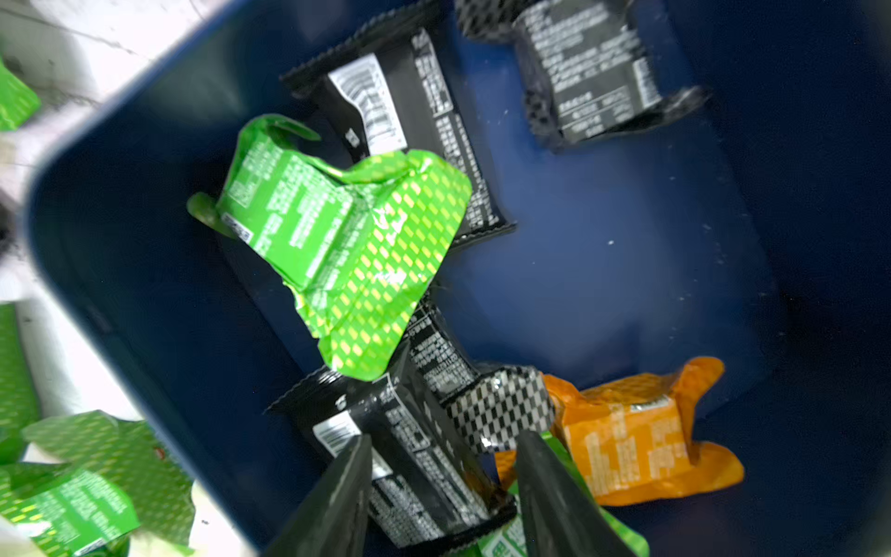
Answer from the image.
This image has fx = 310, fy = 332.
sideways and vertical correction to aim the gripper at the black packet near (423, 477), in centimetres? Answer: You'd go 0.6 cm left and 1.4 cm down.
